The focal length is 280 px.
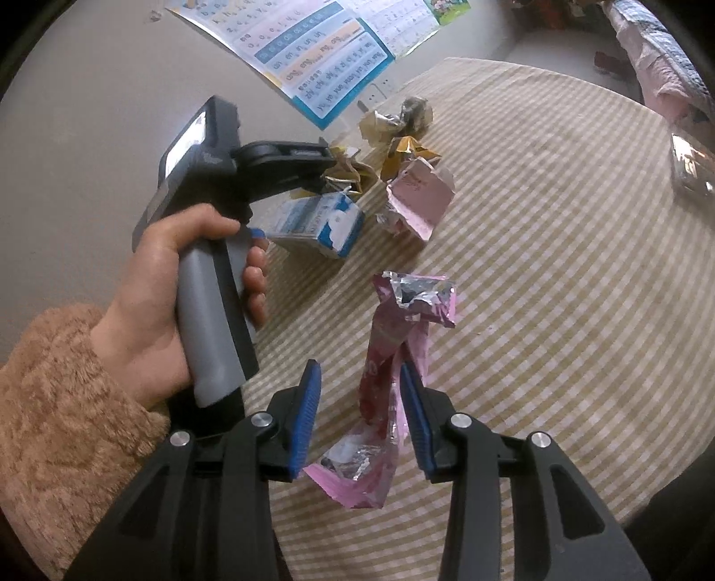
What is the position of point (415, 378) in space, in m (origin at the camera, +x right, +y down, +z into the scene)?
(0.023, 0.030, 0.104)

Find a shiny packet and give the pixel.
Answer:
[690,170]

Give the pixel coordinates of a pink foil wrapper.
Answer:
(393,357)

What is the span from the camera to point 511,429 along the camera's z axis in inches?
4.74

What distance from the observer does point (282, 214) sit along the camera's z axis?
11.57 inches

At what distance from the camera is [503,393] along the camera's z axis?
132mm

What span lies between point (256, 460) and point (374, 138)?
32.5 centimetres

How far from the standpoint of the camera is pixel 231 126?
155mm

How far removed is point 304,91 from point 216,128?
22.96 inches

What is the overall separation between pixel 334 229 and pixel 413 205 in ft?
0.244

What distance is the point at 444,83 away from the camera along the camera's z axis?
28.9cm

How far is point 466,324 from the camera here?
0.163 meters

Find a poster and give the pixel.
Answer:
(322, 58)

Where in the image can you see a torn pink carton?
[420,196]

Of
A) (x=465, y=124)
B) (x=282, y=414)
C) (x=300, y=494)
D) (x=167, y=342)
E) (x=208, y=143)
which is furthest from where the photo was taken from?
(x=465, y=124)

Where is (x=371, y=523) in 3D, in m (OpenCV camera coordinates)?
(0.009, 0.148, 0.139)

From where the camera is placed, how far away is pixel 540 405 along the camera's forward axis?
0.116 meters

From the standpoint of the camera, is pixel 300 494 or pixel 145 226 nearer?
pixel 145 226

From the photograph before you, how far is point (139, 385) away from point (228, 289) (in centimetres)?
7.2

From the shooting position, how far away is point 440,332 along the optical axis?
6.75 inches

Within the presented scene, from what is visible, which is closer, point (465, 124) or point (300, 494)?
point (300, 494)
